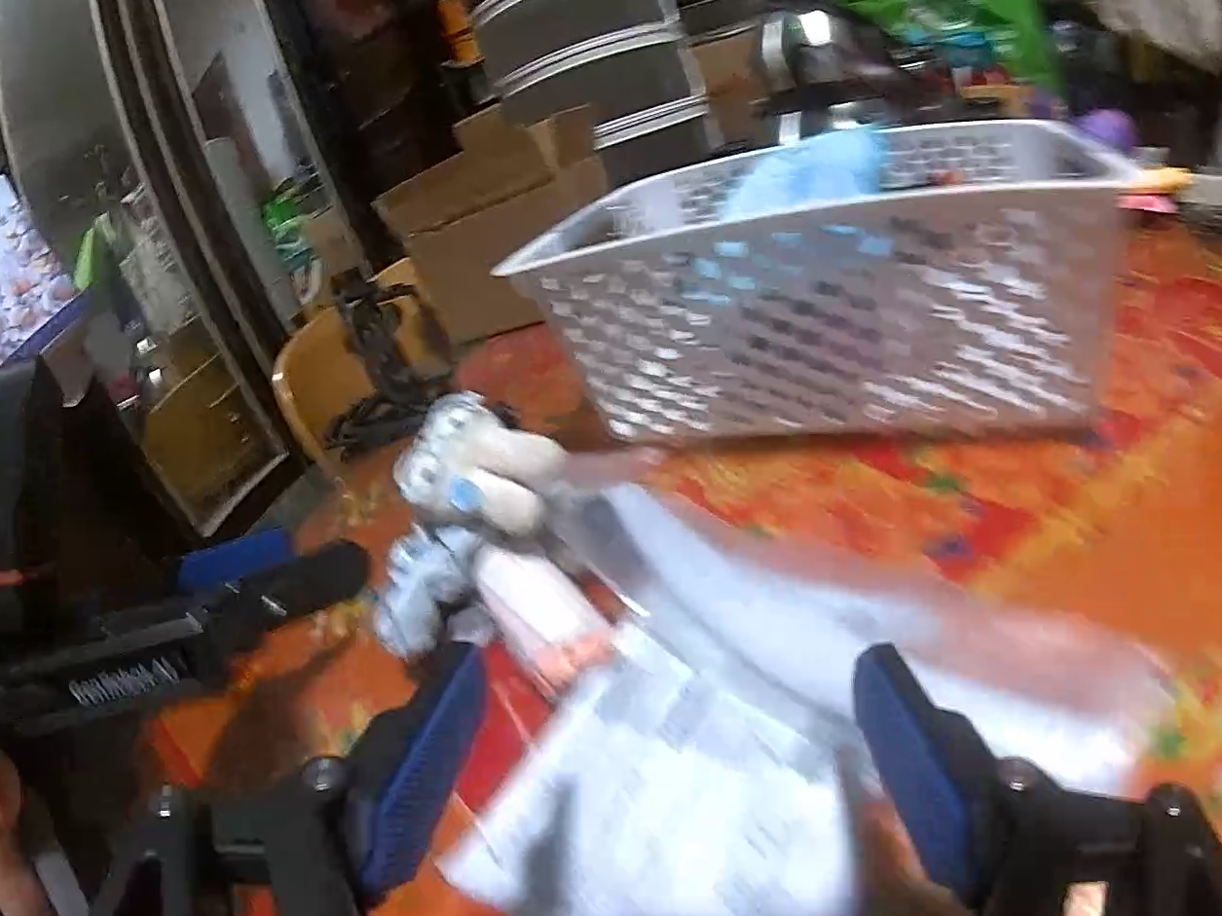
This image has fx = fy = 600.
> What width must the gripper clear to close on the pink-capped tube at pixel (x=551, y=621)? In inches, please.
1.4 in
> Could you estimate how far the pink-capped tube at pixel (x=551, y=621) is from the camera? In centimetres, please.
21.4 cm
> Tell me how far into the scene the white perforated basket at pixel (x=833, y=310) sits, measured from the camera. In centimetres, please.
23.1 cm
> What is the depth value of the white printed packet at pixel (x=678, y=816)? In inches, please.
6.1 in
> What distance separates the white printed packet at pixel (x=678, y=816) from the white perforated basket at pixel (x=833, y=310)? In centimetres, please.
19.6 cm
